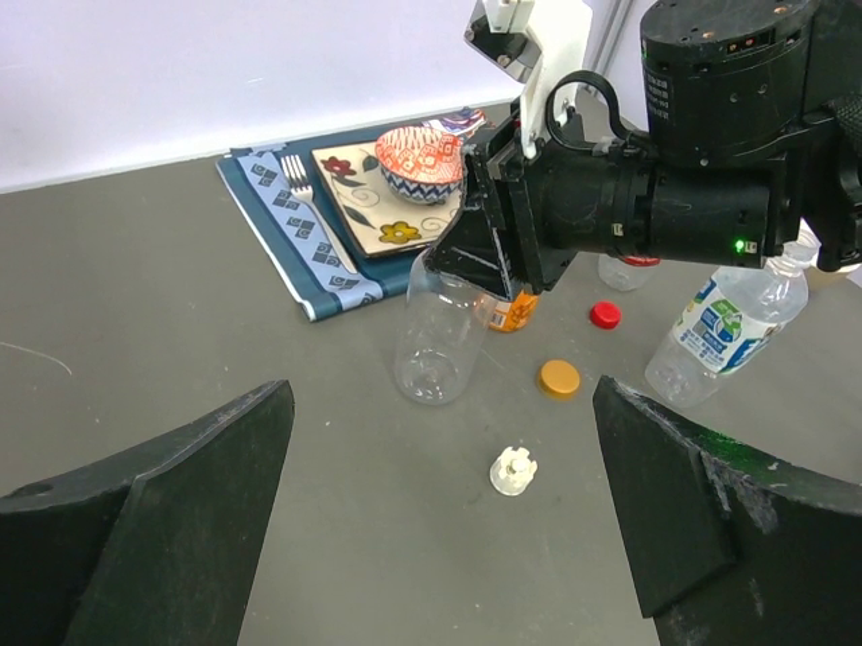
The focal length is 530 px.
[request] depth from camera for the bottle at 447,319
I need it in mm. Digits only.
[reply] 385
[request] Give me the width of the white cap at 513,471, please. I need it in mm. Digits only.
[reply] 41
